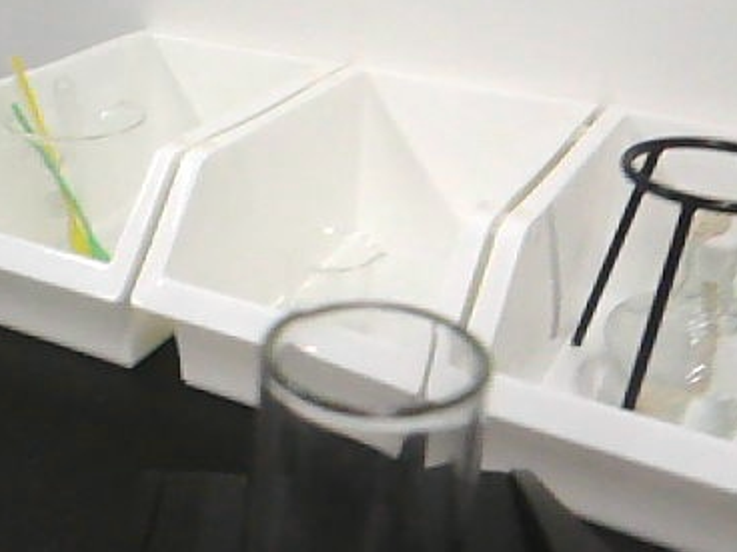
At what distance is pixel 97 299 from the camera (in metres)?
0.462

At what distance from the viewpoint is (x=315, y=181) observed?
0.578 metres

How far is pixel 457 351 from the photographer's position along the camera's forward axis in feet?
0.352

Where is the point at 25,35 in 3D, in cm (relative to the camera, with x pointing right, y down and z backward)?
(-25.2, -17.8, -72.5)

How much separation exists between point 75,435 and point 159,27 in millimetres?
326

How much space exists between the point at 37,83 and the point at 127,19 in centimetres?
13.2

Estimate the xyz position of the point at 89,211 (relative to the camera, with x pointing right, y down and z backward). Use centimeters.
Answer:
(-15.9, -3.7, -56.1)

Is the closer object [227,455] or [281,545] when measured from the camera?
[281,545]

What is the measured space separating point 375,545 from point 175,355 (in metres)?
0.437

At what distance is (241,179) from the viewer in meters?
0.501

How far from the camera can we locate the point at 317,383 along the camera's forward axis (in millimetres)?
97

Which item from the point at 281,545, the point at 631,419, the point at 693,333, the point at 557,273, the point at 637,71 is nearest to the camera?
the point at 281,545

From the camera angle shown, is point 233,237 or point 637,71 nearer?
point 233,237

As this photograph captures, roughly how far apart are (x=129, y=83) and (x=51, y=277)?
0.683 feet

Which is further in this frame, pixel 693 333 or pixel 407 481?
pixel 693 333

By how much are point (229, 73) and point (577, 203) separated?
270 mm

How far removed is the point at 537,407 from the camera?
1.280ft

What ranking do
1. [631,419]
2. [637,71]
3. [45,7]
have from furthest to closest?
[45,7]
[637,71]
[631,419]

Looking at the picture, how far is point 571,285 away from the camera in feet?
1.699

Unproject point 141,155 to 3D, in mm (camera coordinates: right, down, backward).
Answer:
(-126, -67, -548)

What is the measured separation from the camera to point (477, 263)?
1.365 feet

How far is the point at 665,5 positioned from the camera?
0.533m

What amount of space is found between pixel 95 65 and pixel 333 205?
0.567 ft
